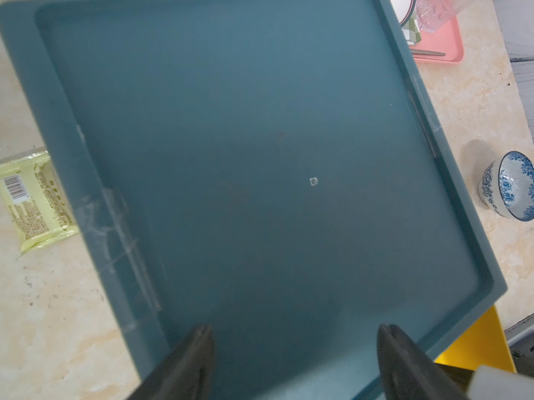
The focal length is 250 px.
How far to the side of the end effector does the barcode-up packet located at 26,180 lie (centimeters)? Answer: left: 26.0 cm
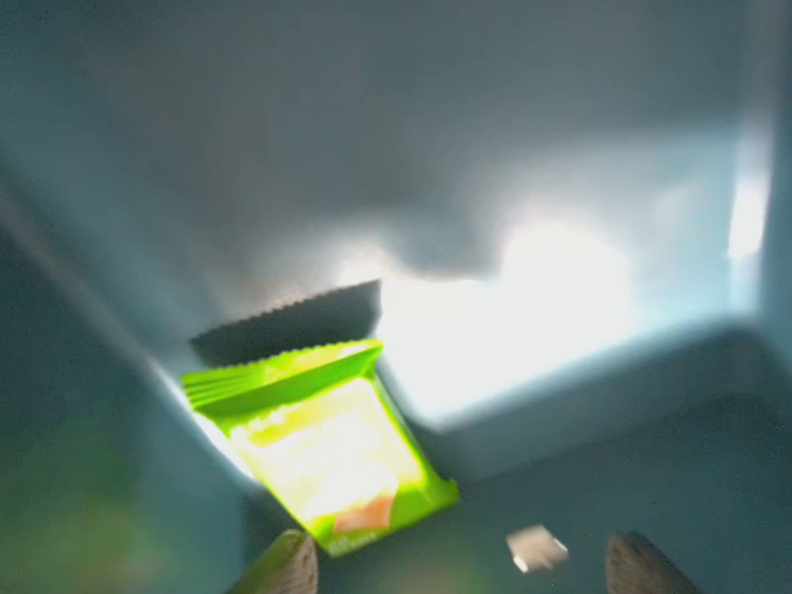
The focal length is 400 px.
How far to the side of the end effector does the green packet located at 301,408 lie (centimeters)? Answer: left: 4.9 cm
